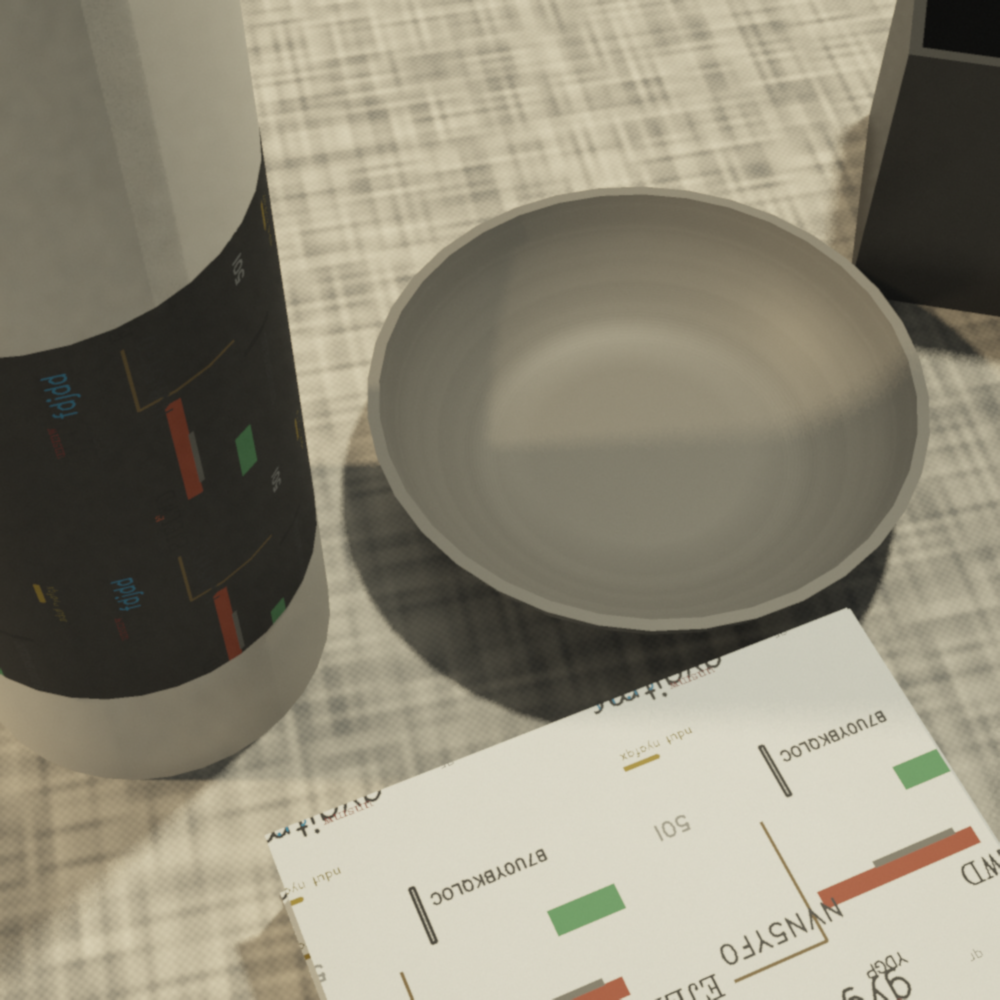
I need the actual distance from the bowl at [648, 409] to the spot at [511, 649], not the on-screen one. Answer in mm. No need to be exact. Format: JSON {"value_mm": 81}
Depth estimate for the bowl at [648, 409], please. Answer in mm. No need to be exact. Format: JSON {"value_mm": 462}
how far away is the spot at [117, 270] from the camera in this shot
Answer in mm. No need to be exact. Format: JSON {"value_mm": 272}
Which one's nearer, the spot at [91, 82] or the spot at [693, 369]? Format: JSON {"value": "spot at [91, 82]"}
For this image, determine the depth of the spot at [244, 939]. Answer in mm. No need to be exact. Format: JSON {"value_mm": 382}
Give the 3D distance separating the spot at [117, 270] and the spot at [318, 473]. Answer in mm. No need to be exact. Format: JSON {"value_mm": 186}
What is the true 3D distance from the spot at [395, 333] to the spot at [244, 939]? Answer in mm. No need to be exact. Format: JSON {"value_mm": 155}
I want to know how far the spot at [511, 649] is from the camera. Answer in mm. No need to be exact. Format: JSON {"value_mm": 425}
